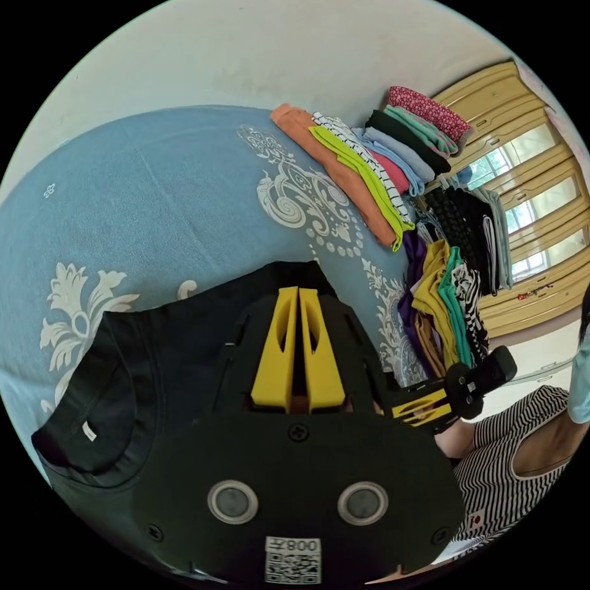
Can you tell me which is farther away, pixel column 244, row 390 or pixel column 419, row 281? Pixel column 419, row 281.
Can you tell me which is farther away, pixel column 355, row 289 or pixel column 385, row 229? Pixel column 385, row 229.
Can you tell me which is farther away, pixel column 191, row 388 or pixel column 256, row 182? Pixel column 256, row 182.
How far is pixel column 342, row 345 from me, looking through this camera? Around 3.2 inches.
